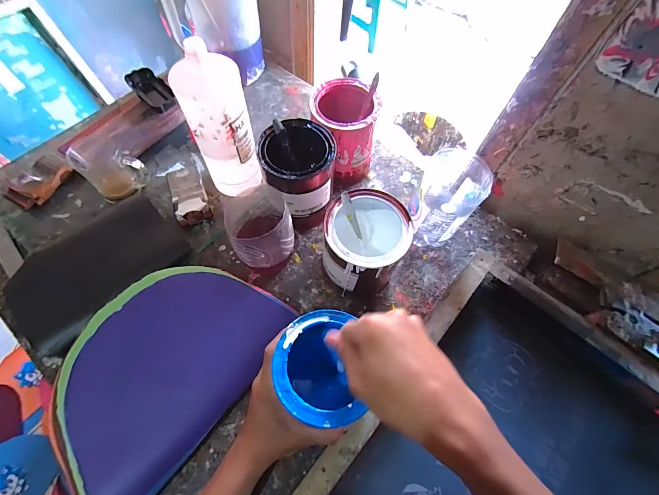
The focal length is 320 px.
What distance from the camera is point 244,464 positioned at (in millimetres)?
353

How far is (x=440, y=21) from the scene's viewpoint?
190.7cm

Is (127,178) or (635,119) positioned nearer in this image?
(635,119)

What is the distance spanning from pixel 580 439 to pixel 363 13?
2.27 metres

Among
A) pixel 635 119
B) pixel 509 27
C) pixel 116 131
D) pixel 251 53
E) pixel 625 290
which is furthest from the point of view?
pixel 509 27

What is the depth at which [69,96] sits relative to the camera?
3.859 ft

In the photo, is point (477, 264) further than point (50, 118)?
No

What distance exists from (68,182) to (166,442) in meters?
0.46

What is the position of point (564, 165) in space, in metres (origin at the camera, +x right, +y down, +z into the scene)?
(0.369, -0.129, 0.505)

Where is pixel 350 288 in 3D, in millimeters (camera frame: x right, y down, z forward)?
(30, 58, 449)

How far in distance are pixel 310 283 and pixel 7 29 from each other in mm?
1307

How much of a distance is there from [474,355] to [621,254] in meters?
0.33

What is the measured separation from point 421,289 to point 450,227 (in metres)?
0.11

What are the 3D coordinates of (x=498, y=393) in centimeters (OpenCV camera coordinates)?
(23.0, 20.0, 43.9)

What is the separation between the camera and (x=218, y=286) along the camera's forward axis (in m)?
0.47

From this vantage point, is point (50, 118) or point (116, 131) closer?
point (116, 131)

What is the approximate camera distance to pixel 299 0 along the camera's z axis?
62.1 cm

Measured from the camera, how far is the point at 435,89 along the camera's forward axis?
5.815ft

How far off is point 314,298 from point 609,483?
43.6 cm

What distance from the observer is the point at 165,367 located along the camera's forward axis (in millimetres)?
436

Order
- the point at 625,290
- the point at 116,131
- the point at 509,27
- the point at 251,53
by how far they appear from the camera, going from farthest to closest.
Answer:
the point at 509,27 → the point at 251,53 → the point at 116,131 → the point at 625,290

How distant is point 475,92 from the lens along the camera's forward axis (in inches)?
69.90

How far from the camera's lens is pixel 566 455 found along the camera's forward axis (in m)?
0.41
